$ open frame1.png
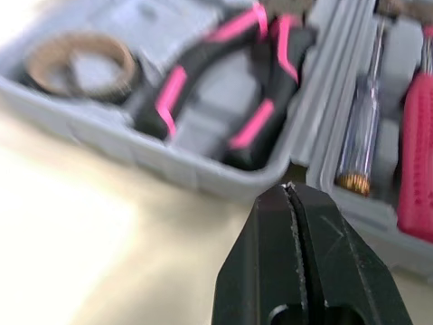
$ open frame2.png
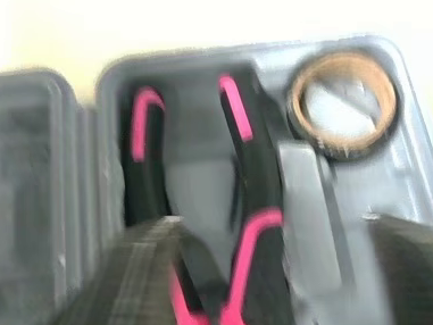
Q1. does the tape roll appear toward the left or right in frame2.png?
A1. right

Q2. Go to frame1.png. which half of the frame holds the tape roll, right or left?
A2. left

